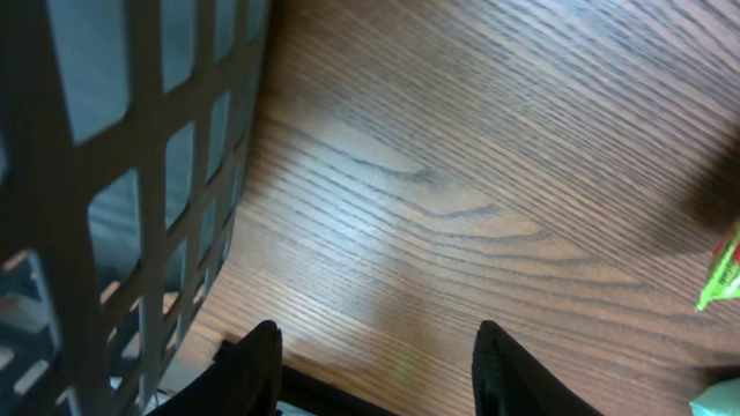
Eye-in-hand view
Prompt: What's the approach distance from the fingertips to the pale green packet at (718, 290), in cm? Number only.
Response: 5.6

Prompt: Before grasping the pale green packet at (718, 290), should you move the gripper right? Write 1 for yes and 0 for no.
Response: 1

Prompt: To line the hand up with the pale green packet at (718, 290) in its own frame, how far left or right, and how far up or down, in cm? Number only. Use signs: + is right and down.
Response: (14.8, 2.8)

